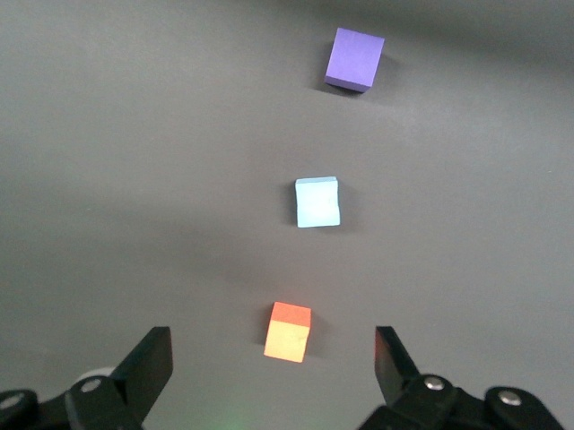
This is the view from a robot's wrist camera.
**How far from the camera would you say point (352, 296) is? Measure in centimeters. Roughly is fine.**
57

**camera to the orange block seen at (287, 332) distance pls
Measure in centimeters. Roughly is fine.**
52

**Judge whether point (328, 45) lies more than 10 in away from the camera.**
yes

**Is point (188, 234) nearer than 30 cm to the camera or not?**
no

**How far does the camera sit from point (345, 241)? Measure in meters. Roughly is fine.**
0.55

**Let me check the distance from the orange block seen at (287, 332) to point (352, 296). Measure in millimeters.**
123

